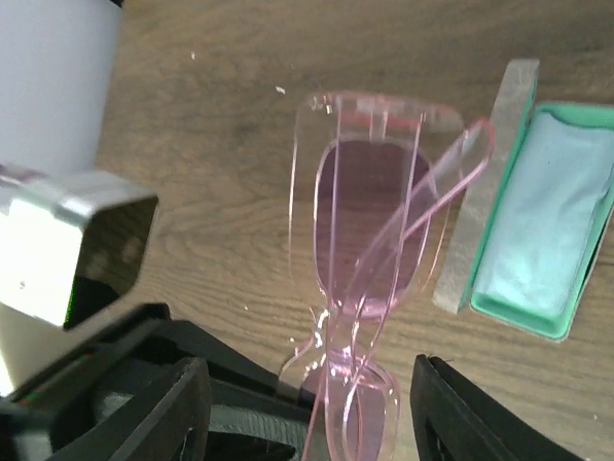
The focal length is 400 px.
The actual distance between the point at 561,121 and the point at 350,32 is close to 22 cm.
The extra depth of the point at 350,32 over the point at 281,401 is 28 cm.
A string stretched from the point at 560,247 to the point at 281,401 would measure 25 cm.
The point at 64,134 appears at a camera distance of 69 cm.
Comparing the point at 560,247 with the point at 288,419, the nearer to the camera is the point at 288,419.
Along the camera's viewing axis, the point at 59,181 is 12 cm out.
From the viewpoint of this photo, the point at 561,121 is 30 cm away.
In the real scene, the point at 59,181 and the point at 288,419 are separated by 10 cm, point to point.
